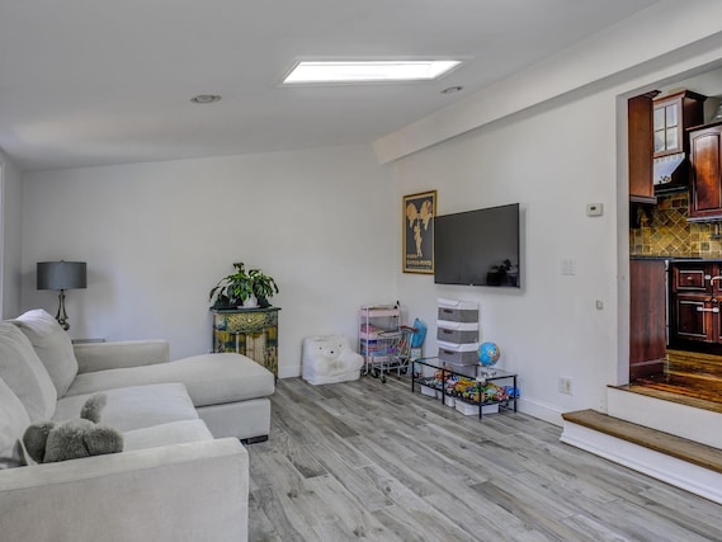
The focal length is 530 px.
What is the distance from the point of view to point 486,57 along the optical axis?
3.35 metres

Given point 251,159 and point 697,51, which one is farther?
point 251,159

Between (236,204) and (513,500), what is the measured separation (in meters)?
4.01

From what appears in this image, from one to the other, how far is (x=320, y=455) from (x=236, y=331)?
6.73 ft

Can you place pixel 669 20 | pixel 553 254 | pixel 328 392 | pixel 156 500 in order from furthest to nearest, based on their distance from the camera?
pixel 328 392
pixel 553 254
pixel 669 20
pixel 156 500

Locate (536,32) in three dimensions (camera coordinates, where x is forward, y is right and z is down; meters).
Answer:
(2.98, 1.00, -1.36)

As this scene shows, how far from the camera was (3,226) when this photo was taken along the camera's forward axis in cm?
413

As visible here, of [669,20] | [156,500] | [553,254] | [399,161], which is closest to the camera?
[156,500]

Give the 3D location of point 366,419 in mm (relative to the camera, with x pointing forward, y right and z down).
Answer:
(4129, 41, 1163)

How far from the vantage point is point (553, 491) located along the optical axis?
9.04 ft

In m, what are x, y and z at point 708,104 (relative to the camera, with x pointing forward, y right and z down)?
(5.50, 3.69, -1.76)

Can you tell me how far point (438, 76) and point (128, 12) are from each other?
85.4 inches

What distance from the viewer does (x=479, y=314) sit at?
474cm

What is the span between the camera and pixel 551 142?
396 centimetres

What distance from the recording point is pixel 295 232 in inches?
228

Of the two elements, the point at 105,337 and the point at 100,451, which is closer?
the point at 100,451

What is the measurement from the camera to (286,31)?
98.7 inches

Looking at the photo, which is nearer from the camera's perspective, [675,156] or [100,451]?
[100,451]

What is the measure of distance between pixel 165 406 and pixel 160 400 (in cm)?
13

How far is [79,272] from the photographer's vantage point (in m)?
4.61

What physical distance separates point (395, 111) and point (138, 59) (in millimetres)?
2381

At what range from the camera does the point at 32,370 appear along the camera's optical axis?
243 centimetres

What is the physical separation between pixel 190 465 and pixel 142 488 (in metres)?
0.15
